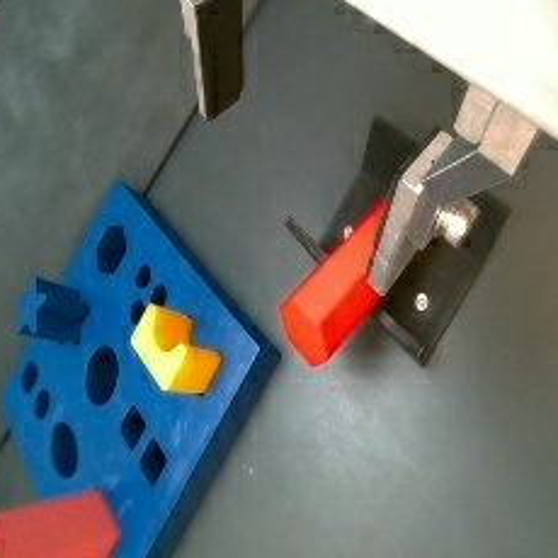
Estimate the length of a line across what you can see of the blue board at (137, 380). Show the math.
True size ≈ 19.4 cm
Edges: (68, 342), (236, 435)
Size in pixels = √((236 - 68)² + (435 - 342)²) = 192 px
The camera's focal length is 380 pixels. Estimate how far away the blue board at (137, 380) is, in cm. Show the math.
Depth = focal length · true size / size in pixels = 380 · 19.4 / 192 = 38.4 cm
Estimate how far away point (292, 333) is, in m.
0.245
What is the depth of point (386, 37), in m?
0.379
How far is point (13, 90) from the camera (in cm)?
40.3
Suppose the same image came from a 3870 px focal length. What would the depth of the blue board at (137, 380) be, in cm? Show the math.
Depth = focal length · true size / size in pixels = 3870 · 19.4 / 192 = 391.0 cm
